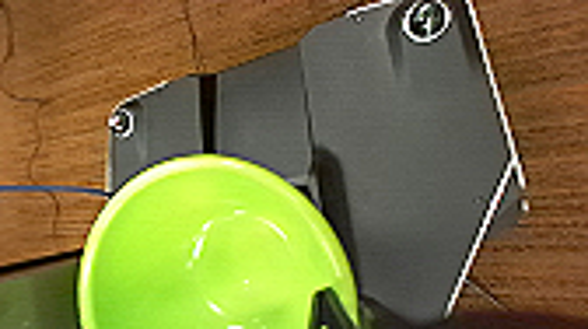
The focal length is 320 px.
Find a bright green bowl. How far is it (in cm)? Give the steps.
Pixel: (211, 250)
Endpoints: (89, 241), (337, 241)
Apparent size = 337 - 89 = 248 px
Real size ~ 11.1 cm
Depth = focal length * real size / apparent size = 320 * 11.1 / 248 = 14.3 cm
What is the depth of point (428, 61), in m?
0.397
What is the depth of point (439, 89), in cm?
38.8
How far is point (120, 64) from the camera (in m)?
0.924
